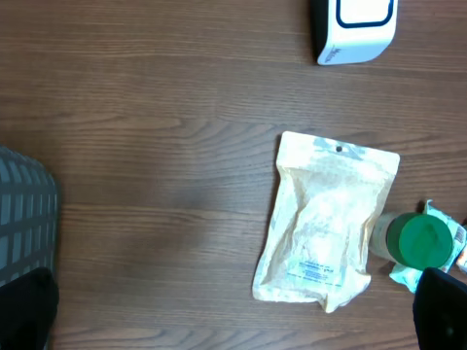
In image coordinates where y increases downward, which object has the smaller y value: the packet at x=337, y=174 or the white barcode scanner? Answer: the white barcode scanner
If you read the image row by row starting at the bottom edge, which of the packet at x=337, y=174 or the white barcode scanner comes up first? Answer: the packet
